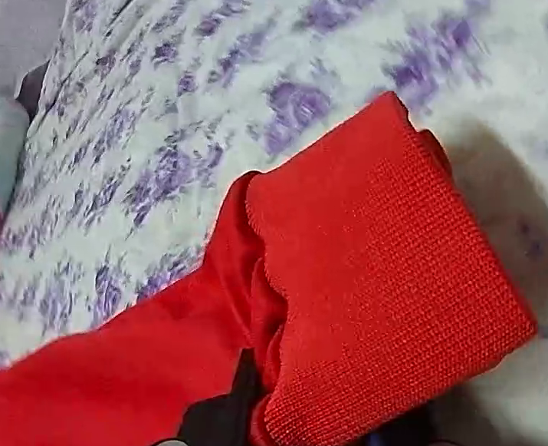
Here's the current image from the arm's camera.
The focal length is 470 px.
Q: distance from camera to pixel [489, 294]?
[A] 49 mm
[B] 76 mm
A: B
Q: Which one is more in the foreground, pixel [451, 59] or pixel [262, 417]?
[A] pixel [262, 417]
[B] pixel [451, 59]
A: A
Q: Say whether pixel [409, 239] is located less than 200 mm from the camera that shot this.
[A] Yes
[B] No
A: A
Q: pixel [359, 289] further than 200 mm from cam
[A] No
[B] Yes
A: A
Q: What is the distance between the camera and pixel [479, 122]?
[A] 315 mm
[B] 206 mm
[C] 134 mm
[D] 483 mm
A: C
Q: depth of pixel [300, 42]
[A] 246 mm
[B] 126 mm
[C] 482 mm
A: A
